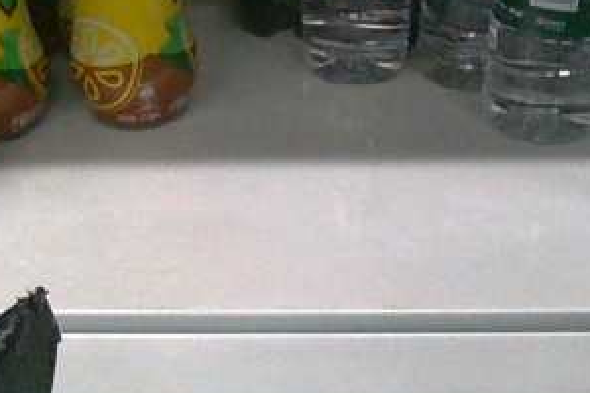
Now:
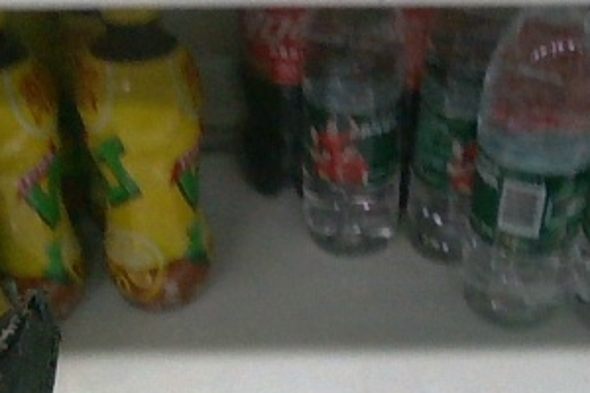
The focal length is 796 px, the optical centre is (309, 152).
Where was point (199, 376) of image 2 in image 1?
[178, 184]
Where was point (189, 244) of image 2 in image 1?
[168, 39]
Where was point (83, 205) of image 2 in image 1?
[48, 12]
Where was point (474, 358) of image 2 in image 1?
[501, 169]
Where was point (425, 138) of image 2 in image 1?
out of view
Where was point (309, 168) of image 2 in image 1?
out of view
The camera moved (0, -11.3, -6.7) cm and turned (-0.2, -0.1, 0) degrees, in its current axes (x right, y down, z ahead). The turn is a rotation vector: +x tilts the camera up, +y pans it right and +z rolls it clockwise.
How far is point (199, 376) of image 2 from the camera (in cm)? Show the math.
Match in image 1: (178, 184)
Lens distortion: small
With the camera's turn undone = (178, 184) rotated by (0.2, 0.1, 0) degrees = (179, 181)
Parallax in y = 181 - 376 = -195 px
Pixels from centre = 181 - 152 = 29 px
Depth = (focal length * move down - pixels from centre * move ahead) / parallax = (796 * (-11.3) - 29 * (-6.7)) / (-195) = (-8994.8 - (-194.3)) / (-195) = -8800.5 / (-195) = 45.1 cm
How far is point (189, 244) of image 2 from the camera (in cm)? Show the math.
Match in image 1: (168, 39)
Lens distortion: small
With the camera's turn undone = (168, 39) rotated by (0.2, 0.1, 0) degrees = (169, 36)
Parallax in y = 36 - 244 = -208 px
Pixels from centre = 36 - 152 = -116 px
Depth = (focal length * move down - pixels from centre * move ahead) / parallax = (796 * (-11.3) - (-116) * (-6.7)) / (-208) = (-8994.8 - 777.2) / (-208) = -9772 / (-208) = 47.0 cm
